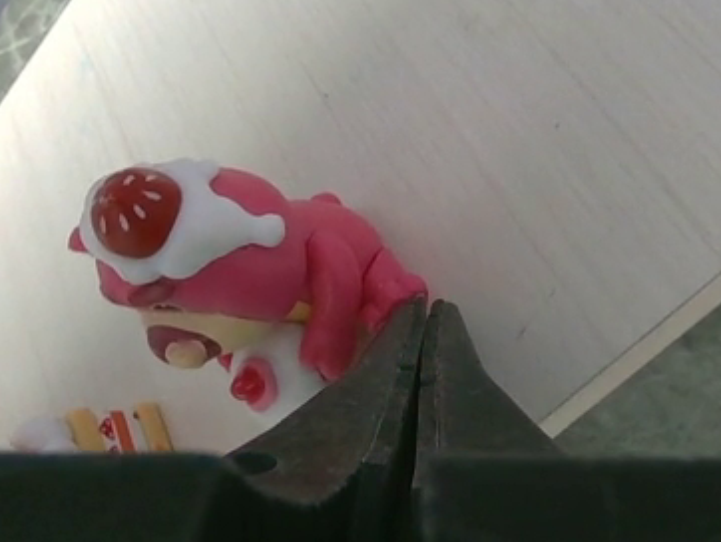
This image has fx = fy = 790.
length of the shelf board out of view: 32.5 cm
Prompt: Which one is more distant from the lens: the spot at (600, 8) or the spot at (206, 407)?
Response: The spot at (206, 407) is deeper.

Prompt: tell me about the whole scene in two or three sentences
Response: a pink bear-like figurine with a white, icing-like cap and a red strawberry on its head is lying on a pale wood-look surface. two dark pointed gripper jaws reach in from the bottom, right by the figurine. a small toy with tan, red and white parts is partly visible at the lower left.

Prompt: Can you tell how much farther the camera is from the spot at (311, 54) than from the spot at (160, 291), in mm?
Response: Around 56 millimetres, I think.

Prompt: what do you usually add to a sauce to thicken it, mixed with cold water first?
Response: cornstarch

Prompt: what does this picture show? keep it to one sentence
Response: it shows a pink bear-like toy on a pale surface with dark gripper jaws right next to it.

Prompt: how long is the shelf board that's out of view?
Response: 32.5 cm

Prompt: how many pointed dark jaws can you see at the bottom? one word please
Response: two

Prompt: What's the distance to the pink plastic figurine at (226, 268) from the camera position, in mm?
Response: About 131 millimetres.

